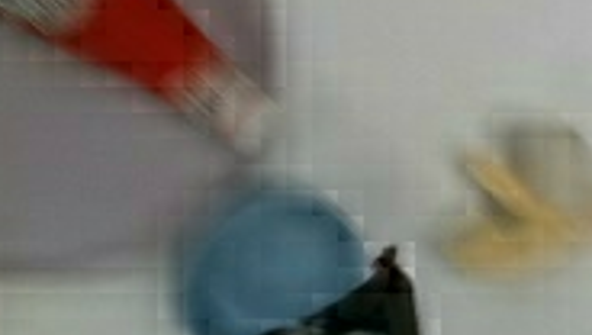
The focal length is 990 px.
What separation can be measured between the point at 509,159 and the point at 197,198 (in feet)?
0.610

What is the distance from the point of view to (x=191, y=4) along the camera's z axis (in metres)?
0.576

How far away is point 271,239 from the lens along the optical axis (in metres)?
0.588

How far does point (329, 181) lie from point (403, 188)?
4.5 centimetres

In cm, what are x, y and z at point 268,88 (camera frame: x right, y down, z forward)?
(-1.6, -4.7, 59.1)

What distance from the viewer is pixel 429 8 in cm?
58.8

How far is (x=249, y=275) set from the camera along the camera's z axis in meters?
0.588

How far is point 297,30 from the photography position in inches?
23.28

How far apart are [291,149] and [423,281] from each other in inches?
4.41

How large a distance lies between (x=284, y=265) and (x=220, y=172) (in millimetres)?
67

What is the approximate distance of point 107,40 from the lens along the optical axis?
56.7 centimetres

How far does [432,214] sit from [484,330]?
0.075m

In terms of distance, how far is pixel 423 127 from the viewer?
0.588 metres

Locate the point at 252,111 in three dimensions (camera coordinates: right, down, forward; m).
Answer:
(-0.026, -0.033, 0.584)

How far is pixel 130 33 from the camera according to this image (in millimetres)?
566

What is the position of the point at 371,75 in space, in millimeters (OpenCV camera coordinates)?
(45, -55, 589)

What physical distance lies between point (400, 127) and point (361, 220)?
60mm

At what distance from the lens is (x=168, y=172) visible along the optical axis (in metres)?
0.583
